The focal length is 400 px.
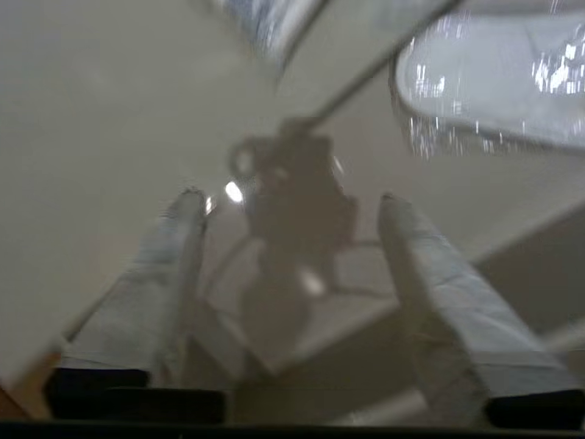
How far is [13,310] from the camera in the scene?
1.112 ft

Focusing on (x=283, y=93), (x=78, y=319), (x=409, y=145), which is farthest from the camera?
(x=409, y=145)

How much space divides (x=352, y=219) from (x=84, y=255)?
303mm

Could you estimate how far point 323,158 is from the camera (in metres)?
0.47

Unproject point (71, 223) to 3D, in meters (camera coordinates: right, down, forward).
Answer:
(-0.176, 0.003, 0.301)

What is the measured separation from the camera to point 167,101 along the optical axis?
0.850 ft

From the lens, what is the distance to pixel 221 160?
10.56 inches

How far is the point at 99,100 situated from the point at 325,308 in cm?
38.4

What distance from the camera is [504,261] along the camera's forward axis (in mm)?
463

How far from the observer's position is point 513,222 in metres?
0.47

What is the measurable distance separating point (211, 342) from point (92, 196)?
35.9 cm

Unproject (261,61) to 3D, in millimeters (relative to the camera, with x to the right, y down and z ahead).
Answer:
(-20, -97, 244)

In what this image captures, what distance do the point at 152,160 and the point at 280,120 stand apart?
9.6cm

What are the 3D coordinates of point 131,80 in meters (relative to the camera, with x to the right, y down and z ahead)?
(-0.108, -0.093, 0.257)

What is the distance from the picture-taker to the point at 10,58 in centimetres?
26.3

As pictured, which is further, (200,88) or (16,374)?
(16,374)

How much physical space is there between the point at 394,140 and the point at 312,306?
0.788 feet

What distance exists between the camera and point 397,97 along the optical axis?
1.391 feet

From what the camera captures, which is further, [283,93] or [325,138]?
[325,138]

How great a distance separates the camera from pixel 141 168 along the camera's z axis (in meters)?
0.28

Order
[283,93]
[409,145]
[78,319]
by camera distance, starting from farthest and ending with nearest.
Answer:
[409,145] → [78,319] → [283,93]

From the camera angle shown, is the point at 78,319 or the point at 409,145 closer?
the point at 78,319

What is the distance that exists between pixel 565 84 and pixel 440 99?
0.331ft
